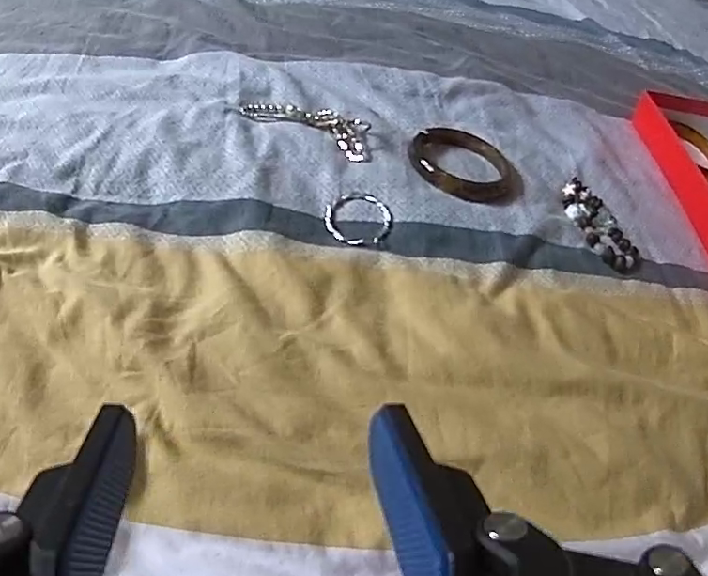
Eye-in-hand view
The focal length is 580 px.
1. More than 12 cm between the camera and point x=359, y=357?
yep
2. Has point x=628, y=270 got more than 55 cm of space between it and the camera?
nope
3. Point x=183, y=470 — depth?
about 23.4 cm
4. Can you see whether point x=588, y=285 or point x=254, y=552 is farther from the camera?
point x=588, y=285
5. checking depth order, point x=474, y=59 or point x=147, y=187 nearer the camera?
point x=147, y=187
